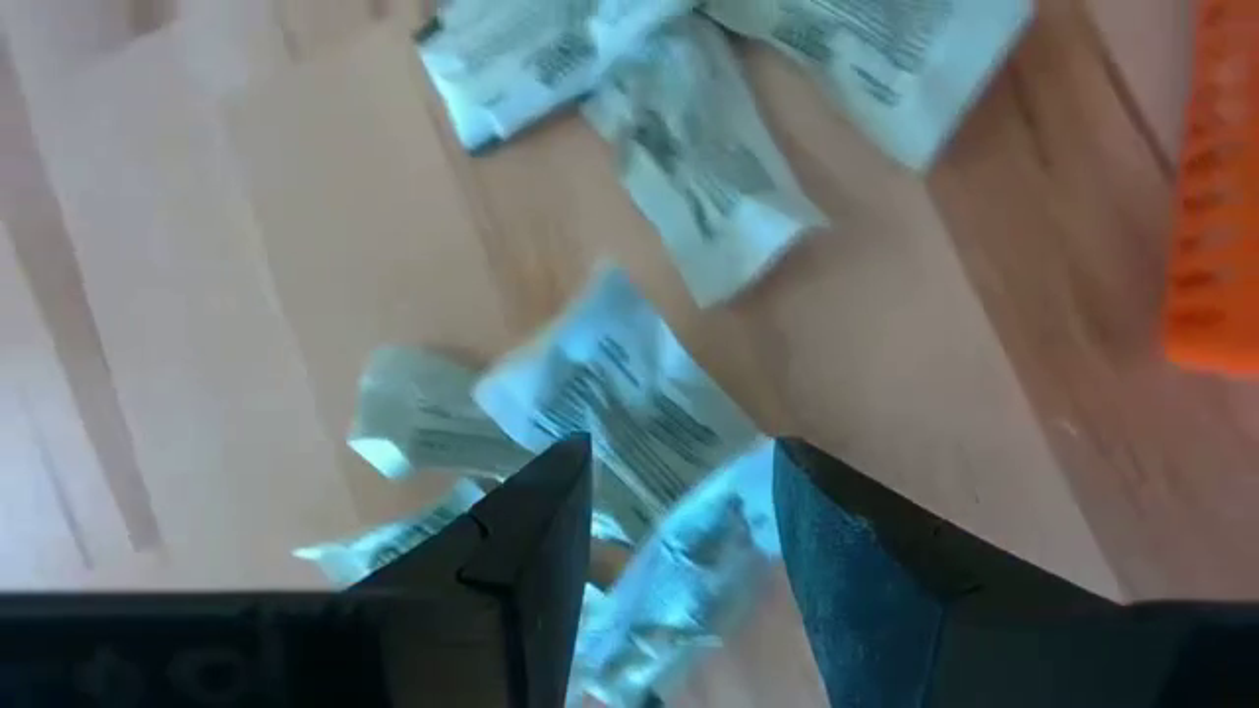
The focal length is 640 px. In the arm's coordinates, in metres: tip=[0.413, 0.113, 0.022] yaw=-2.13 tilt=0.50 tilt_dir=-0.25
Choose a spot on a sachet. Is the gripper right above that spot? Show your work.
Sachet: at (687, 571)
Going straight down, the gripper lands at: (696, 468)
Gap right in the picture ≈ -0.003 m
Gap up in the picture ≈ -0.018 m
Picture right, in the arm's axes = (cos(yaw), sin(yaw)) = (cos(-2.13), sin(-2.13)) = (-0.531, -0.848)
Picture up, in the arm's axes = (-sin(yaw), cos(yaw)) = (0.848, -0.531)
Move = gap right × picture right + gap up × picture up = -0.003 × (-0.531, -0.848) + (-0.018) × (0.848, -0.531) = (-0.014, 0.012) m
New position = tip + move = (0.413, 0.113) + (-0.014, 0.012) = (0.399, 0.125) m
Distance to move = √((-0.014)² + 0.012²) = 0.018 m
Lined up (within 0.02 m)? 0.018 < 0.02, so yes
